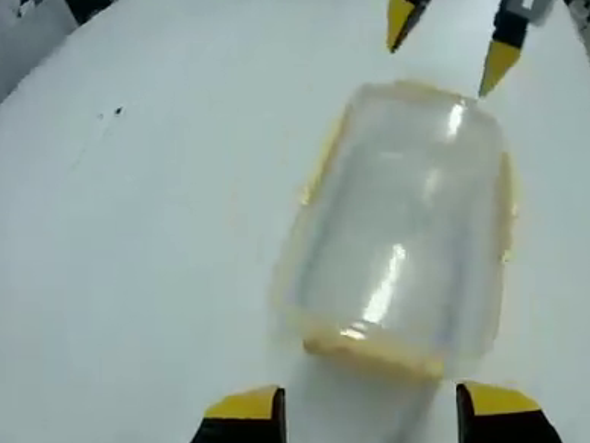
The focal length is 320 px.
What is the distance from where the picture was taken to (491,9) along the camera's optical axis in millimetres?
436

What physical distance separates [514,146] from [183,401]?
1.186 ft

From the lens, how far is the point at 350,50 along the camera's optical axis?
35.5cm

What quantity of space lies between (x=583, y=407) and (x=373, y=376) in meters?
0.170

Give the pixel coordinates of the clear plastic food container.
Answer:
[400,230]

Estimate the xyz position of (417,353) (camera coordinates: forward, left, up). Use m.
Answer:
(0.184, -0.076, -0.085)

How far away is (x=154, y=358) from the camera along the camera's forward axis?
0.202m

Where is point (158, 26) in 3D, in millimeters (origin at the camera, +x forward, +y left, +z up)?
(480, 272, 352)

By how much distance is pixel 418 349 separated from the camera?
7.29 inches

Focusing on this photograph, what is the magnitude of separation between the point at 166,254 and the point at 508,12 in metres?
0.293

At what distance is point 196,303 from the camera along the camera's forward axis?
219 mm

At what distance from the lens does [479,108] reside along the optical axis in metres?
0.289

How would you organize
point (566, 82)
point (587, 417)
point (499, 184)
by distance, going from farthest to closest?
point (566, 82) > point (499, 184) > point (587, 417)

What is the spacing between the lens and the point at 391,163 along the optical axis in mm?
260

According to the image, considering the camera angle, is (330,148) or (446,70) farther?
(446,70)

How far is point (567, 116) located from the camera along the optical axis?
0.919 feet

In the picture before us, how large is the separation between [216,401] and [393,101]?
30.5 centimetres

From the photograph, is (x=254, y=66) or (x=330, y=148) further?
(x=254, y=66)
